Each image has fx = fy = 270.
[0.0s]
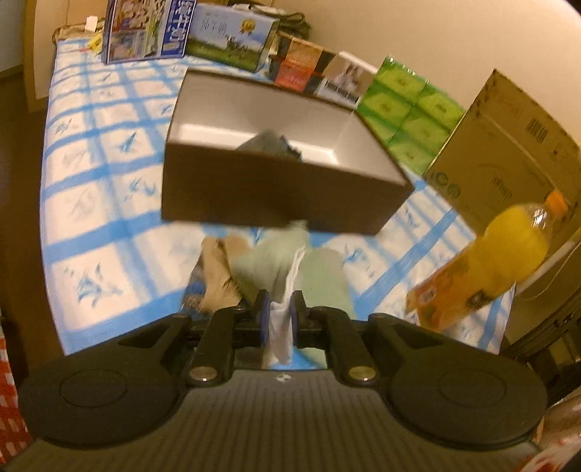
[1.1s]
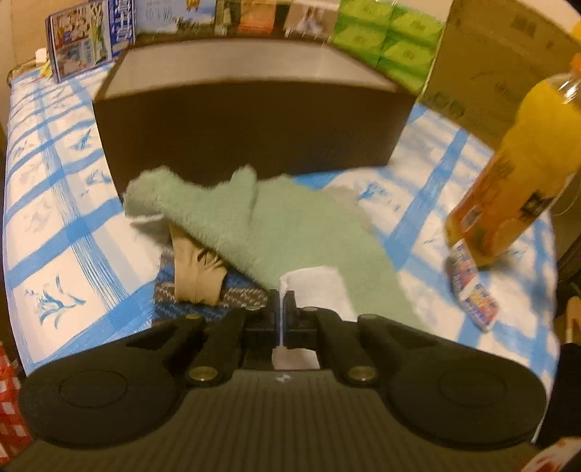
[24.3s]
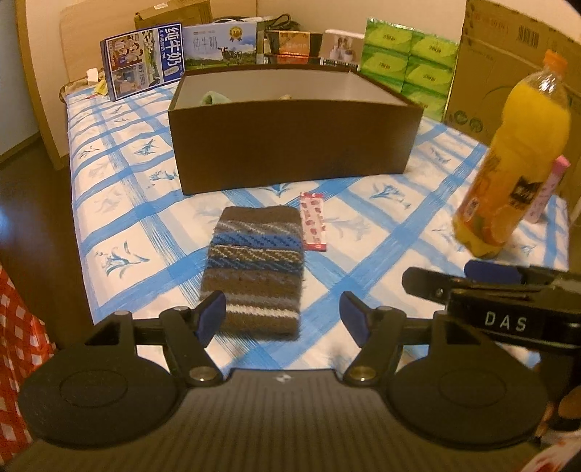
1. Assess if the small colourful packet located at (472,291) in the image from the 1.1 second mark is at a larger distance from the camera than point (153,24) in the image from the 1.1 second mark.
no
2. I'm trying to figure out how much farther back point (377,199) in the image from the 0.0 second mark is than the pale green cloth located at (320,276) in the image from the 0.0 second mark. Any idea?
Approximately 49 mm.
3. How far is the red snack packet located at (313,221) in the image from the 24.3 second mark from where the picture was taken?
It's roughly 307 mm from the lens.
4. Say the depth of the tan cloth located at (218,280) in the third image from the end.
About 255 mm from the camera.
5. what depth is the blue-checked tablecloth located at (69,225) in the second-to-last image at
Somewhere near 214 mm.
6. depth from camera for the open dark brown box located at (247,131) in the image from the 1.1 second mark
It's about 234 mm away.
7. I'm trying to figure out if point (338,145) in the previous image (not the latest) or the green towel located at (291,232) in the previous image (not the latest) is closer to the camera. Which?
The green towel located at (291,232) in the previous image (not the latest), by the look of it.
